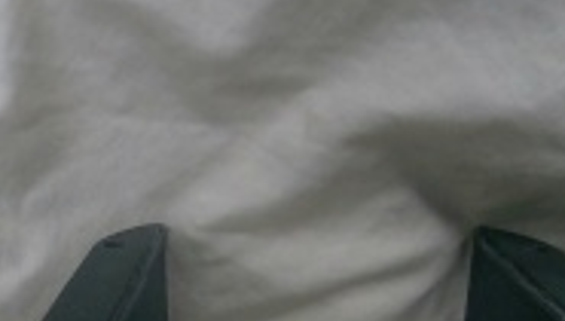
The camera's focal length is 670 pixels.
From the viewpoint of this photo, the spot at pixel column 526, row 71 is 9.1 centimetres away.
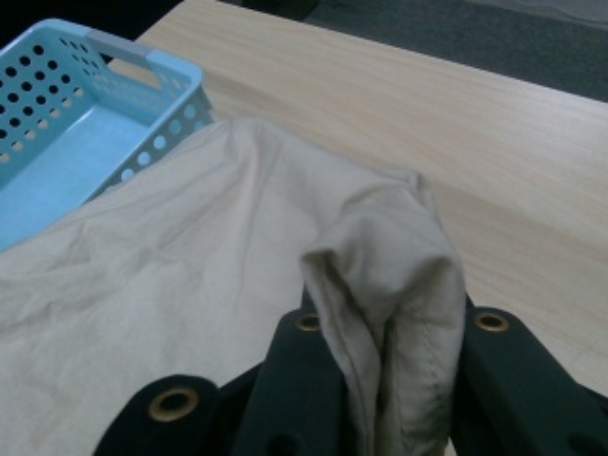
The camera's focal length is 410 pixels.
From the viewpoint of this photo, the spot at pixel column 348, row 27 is 150.4 centimetres away.
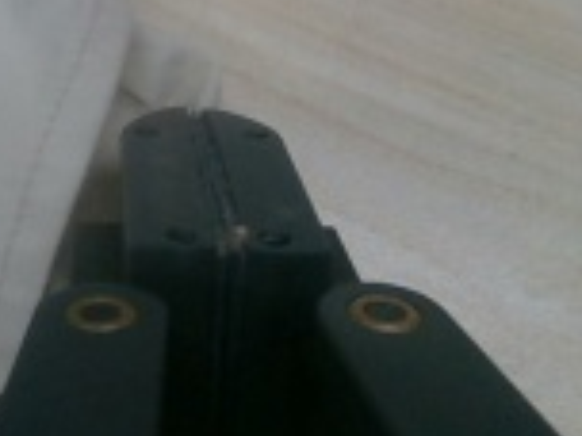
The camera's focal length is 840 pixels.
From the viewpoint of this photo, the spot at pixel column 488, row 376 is 6.9 centimetres away.
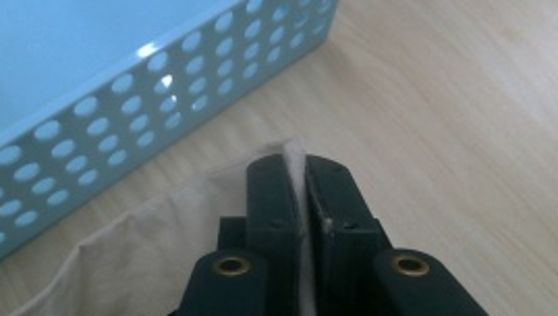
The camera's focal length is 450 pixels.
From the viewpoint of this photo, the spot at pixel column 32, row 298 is 18.5 centimetres away.
